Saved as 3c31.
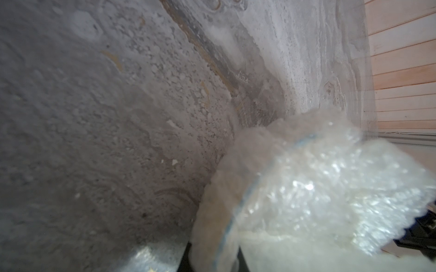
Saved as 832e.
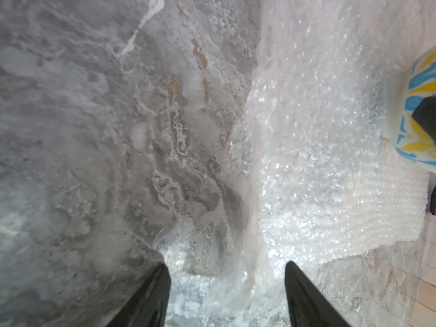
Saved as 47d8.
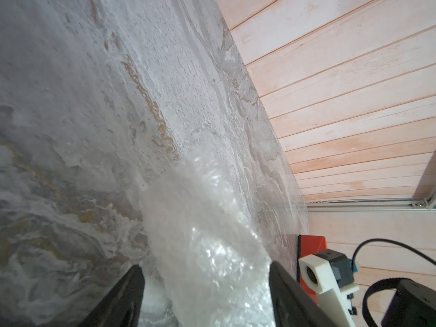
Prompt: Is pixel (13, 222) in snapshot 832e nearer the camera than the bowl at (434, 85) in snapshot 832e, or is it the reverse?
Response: pixel (13, 222) in snapshot 832e

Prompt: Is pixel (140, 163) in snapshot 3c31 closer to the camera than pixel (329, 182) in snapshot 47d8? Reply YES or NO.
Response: YES

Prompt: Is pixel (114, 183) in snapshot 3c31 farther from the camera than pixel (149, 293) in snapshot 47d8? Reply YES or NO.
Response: NO

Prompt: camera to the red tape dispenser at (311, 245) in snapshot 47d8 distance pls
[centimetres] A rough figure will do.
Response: ~49 centimetres

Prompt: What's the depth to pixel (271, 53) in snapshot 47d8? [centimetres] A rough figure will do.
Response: ~31 centimetres

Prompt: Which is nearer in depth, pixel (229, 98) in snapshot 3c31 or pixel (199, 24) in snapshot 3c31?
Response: pixel (199, 24) in snapshot 3c31

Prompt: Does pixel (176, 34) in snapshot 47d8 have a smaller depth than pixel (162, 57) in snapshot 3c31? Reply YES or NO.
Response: NO

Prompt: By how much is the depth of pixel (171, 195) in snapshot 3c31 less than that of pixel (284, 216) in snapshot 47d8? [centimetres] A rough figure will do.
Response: 33 centimetres

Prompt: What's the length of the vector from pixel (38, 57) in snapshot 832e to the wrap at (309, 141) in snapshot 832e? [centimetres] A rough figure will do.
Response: ~14 centimetres

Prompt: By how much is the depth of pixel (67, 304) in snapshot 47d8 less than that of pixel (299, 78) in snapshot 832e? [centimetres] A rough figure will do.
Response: 4 centimetres

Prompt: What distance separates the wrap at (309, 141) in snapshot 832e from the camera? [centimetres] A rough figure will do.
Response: ~13 centimetres

